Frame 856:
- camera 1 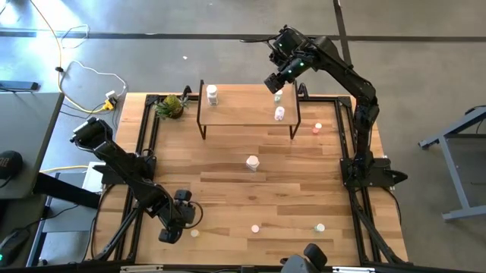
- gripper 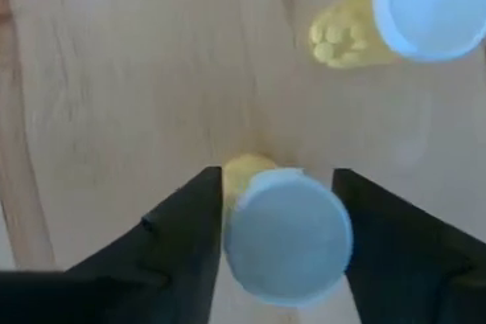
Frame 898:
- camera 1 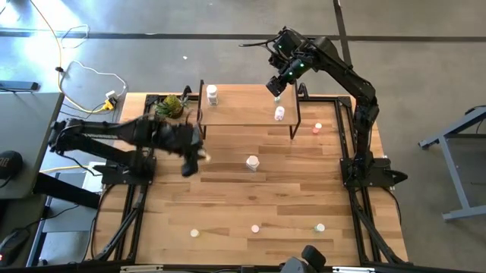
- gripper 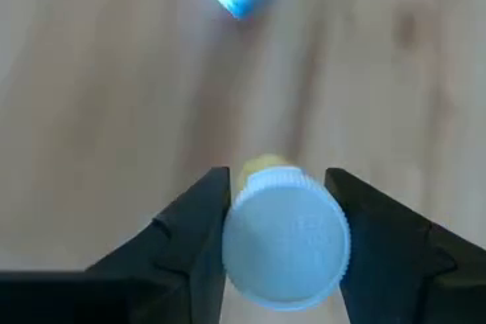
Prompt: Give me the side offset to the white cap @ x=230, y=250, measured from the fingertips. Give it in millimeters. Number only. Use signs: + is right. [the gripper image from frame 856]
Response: -13

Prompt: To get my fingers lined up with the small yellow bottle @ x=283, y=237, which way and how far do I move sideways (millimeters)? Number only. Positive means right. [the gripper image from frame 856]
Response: -3

